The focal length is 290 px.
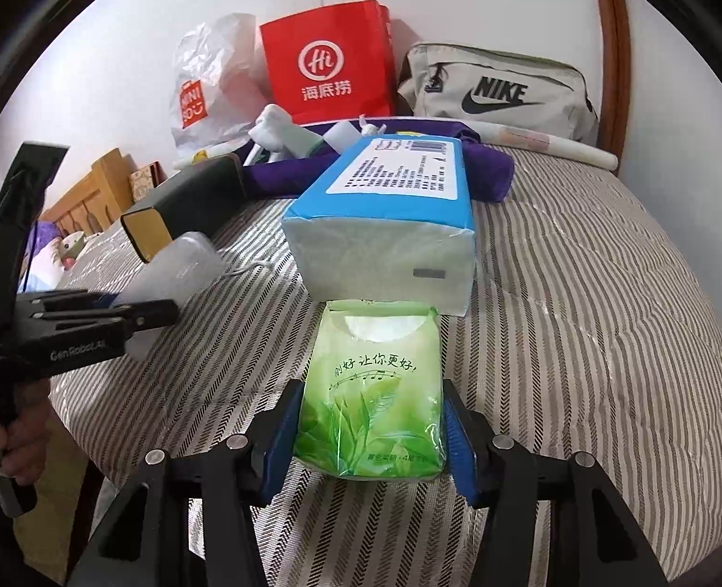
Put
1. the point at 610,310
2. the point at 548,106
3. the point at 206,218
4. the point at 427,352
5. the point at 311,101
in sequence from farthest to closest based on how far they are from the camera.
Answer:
the point at 311,101 > the point at 548,106 > the point at 206,218 > the point at 610,310 > the point at 427,352

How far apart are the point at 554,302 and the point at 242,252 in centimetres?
22.8

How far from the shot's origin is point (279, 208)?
0.905 ft

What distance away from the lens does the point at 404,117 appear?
39.9 centimetres

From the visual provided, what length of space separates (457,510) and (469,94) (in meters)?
0.518

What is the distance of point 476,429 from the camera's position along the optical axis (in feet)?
0.253

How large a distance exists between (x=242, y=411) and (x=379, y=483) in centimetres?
7.2

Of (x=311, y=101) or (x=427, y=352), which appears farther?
(x=311, y=101)

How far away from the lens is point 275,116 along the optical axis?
0.314 meters

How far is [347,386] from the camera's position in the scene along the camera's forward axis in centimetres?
10.3

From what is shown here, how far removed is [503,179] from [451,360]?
180mm

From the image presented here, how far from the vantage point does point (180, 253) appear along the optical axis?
18.2cm

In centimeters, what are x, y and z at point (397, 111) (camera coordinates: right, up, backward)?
(6.8, 35.4, -48.0)

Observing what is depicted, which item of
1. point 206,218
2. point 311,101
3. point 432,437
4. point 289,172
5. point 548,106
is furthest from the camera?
point 311,101

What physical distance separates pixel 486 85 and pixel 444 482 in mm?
518

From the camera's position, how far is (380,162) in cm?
16.4

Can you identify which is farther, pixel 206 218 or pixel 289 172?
pixel 289 172

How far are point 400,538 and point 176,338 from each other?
6.77 inches

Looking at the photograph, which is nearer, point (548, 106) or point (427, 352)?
point (427, 352)

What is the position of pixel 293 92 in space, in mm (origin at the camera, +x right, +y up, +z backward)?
(-134, 395, -457)

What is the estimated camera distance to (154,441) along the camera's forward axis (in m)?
0.110

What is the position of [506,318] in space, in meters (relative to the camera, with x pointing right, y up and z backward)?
(0.079, -0.013, -0.143)

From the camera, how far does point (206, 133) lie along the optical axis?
473 mm
